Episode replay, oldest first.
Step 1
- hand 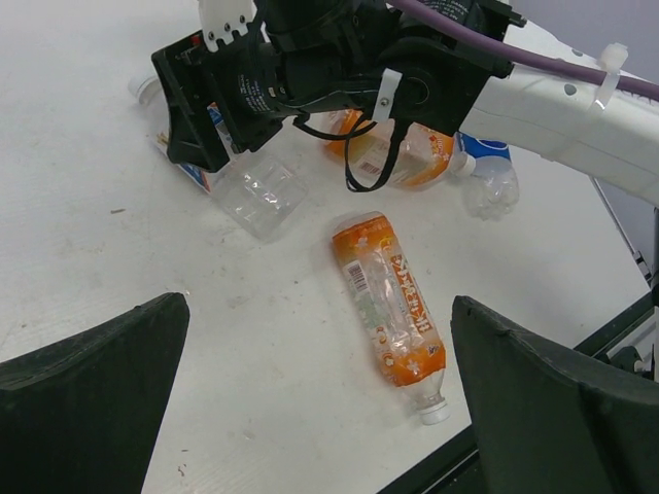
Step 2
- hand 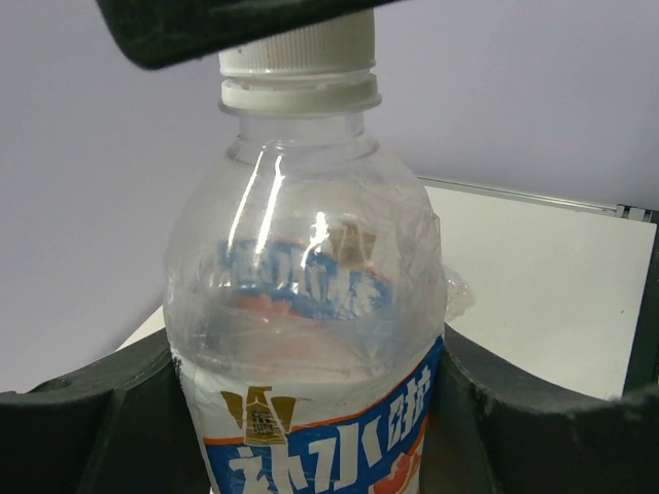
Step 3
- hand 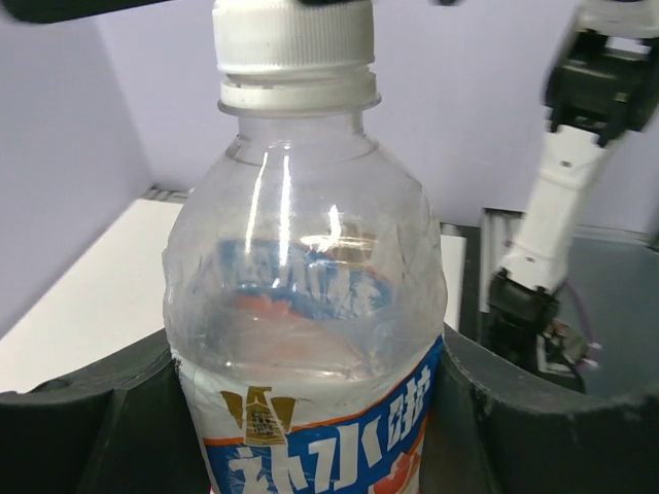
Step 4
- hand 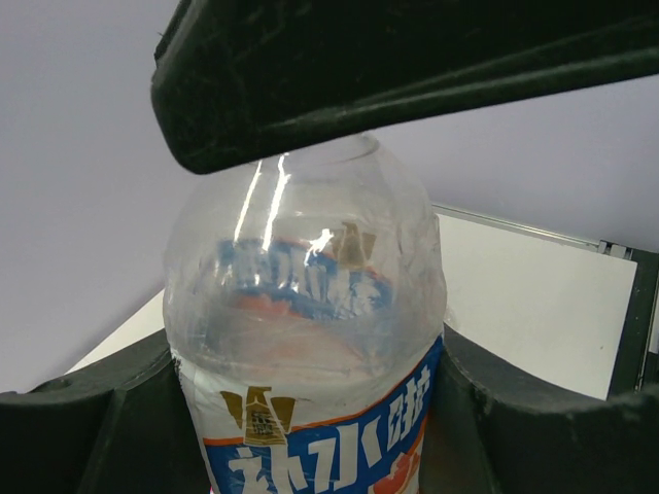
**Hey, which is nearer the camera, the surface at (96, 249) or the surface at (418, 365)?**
the surface at (418, 365)

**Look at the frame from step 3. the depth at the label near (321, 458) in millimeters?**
roughly 88 millimetres

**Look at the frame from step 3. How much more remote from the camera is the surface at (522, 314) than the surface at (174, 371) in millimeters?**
roughly 450 millimetres

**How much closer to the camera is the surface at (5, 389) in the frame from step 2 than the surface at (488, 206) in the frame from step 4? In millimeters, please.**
262 millimetres

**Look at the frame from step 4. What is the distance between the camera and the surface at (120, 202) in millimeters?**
roughly 706 millimetres

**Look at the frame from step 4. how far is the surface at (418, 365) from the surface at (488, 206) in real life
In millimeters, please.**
roughly 850 millimetres

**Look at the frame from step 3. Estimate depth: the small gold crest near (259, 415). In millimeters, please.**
roughly 84 millimetres

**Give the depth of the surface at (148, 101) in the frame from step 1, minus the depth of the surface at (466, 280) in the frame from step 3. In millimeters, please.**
-284 millimetres

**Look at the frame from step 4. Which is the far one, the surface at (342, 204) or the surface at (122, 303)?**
the surface at (122, 303)

